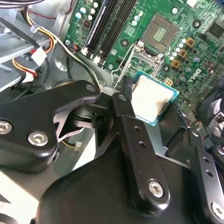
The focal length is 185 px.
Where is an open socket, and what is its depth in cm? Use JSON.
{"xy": [161, 31], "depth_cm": 26.6}
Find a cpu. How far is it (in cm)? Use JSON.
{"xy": [154, 98], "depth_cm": 14.9}
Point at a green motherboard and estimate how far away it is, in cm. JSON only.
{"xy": [205, 51], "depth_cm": 28.1}
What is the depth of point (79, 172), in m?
0.06
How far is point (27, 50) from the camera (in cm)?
20.2
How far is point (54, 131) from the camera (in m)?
0.07
